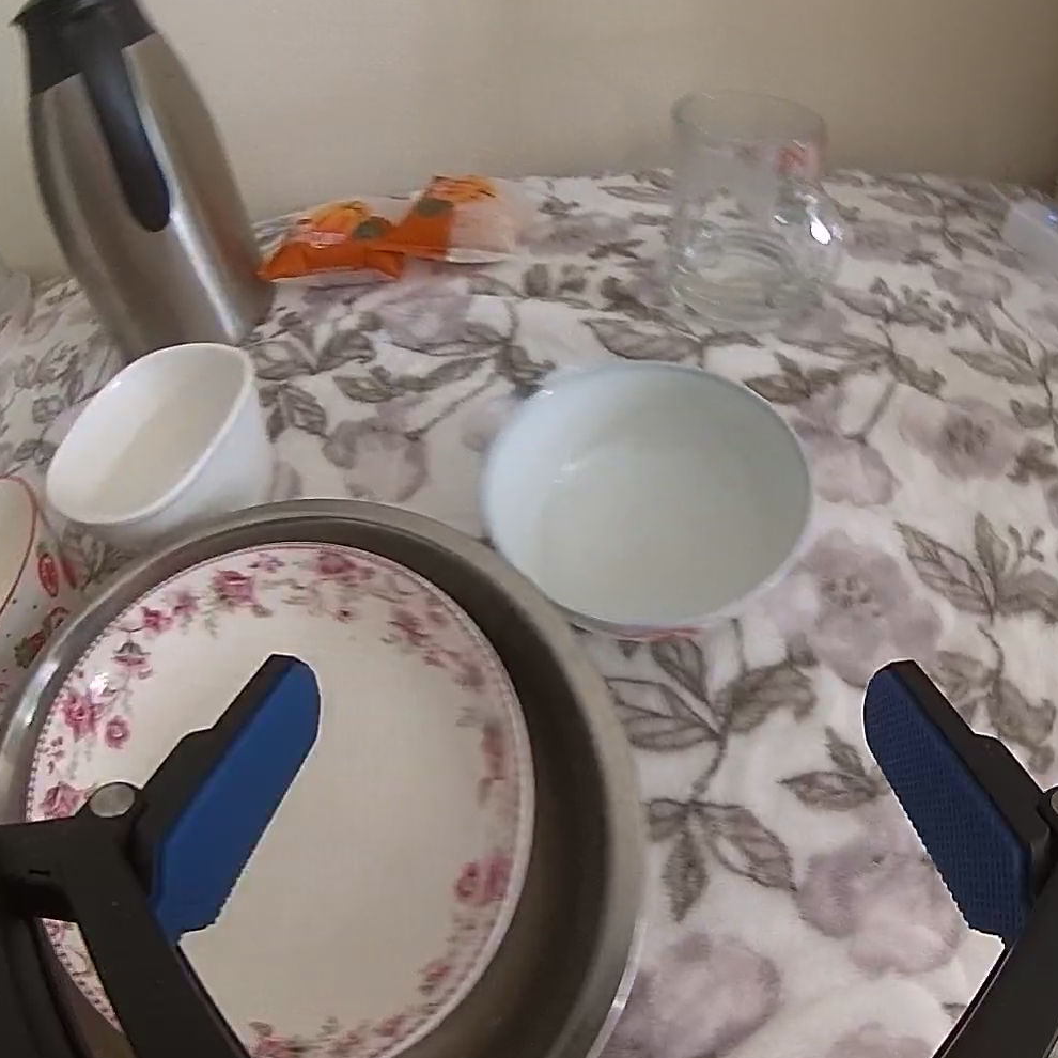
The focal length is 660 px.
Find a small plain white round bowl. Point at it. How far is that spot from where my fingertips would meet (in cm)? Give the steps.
Where the fingertips would meet: at (591, 648), depth ≈ 12.9 cm
Small plain white round bowl: at (648, 493), depth ≈ 25.2 cm
Forward = object depth − fingertip depth = 25.2 − 12.9 = 12.3 cm
Right of the fingertips ≈ 2.3 cm
Down from the fingertips ≈ -2.7 cm
Straight-line distance = √(forward² + right² + down²) = √(12.3² + 2.3² + (-2.7)²) = 12.8 cm
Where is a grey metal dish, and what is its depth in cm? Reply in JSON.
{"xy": [553, 990], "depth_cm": 11.7}
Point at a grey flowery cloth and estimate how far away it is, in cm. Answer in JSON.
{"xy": [1028, 493], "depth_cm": 26.3}
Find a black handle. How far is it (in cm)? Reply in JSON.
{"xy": [102, 64], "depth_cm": 19.9}
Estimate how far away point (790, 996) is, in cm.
14.7
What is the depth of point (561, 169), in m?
0.527
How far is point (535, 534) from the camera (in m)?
0.237
